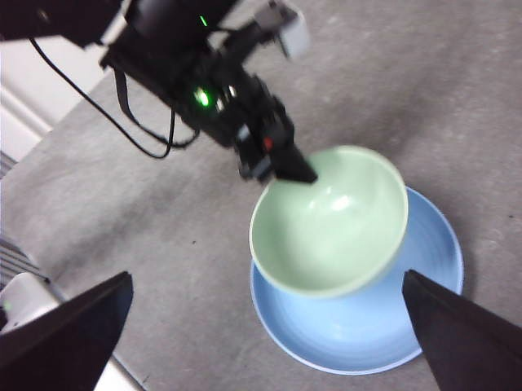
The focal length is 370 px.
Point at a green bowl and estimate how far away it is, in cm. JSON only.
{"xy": [325, 236], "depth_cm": 34.2}
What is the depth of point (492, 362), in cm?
8.0
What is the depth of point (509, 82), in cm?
42.6
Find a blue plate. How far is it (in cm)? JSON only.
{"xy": [357, 333], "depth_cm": 33.8}
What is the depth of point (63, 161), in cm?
66.7
